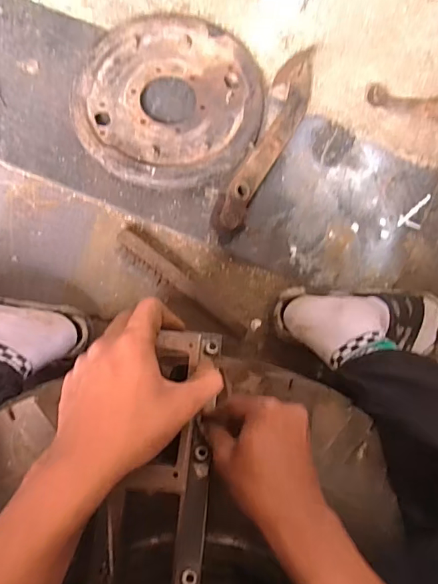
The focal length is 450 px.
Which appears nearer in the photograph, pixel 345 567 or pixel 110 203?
pixel 345 567

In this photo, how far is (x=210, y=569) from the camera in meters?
0.507

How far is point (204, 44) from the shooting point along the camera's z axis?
2.322 ft

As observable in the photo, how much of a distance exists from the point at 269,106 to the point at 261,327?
1.214ft

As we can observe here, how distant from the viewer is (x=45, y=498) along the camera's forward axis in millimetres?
275

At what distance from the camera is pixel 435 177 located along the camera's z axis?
73.1 cm

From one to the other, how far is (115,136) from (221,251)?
0.235m

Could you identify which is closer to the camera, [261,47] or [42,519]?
[42,519]

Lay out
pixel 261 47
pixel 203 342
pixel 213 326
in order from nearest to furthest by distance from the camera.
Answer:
pixel 203 342 → pixel 213 326 → pixel 261 47

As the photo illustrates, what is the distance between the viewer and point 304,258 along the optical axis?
0.695m

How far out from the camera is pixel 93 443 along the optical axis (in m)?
0.288

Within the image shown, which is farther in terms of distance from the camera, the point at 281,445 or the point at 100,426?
the point at 281,445

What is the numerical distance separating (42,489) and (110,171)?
1.631 feet

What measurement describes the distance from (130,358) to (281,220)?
0.446m

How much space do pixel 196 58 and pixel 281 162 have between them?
212mm

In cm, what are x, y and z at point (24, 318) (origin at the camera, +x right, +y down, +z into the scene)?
(-24.4, 3.4, 56.4)

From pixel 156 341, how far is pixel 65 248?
390 mm

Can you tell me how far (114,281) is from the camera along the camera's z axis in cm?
67.0

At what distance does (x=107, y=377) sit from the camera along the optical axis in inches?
12.10

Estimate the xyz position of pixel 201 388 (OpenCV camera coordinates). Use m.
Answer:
(-0.013, 0.069, 0.325)

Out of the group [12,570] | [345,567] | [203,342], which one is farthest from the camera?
[203,342]

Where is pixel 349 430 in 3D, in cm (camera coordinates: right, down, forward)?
(13.9, 14.7, 47.8)

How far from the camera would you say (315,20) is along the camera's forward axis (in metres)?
0.746
